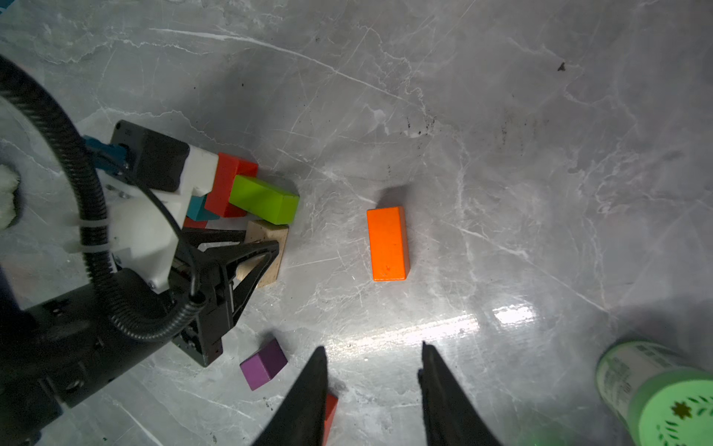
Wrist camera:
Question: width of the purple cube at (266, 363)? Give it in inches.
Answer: It measures about 1.2 in.

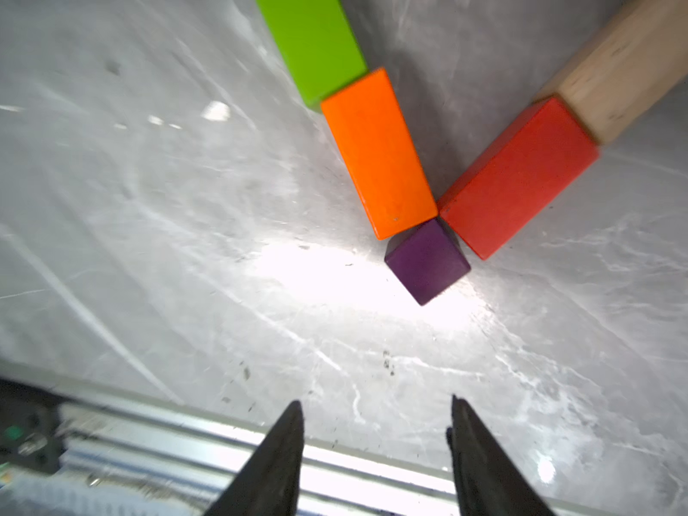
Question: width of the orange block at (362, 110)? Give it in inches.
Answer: It measures about 1.1 in.

